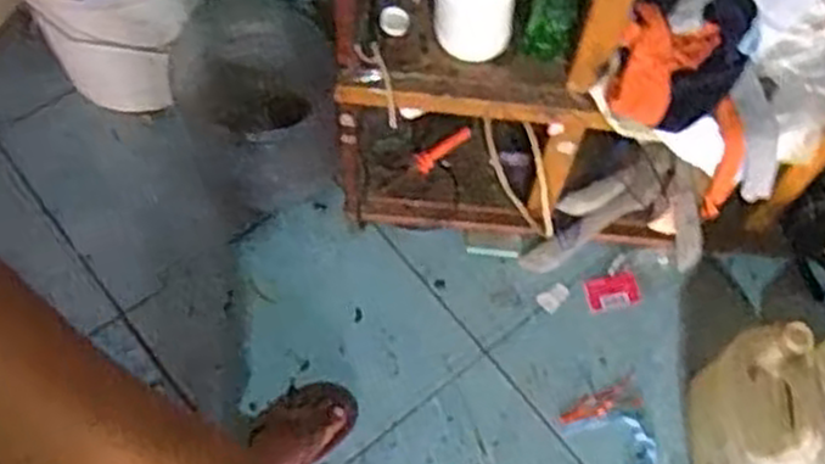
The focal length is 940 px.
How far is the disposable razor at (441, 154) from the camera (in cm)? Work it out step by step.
Edges: (414, 170), (470, 125)
Real size across the view ≈ 12.1 cm
Apparent size = √((470 - 414)² + (170 - 125)²) = 72 px
Distance = focal length · real size / apparent size = 940 · 12.1 / 72 = 158.0 cm
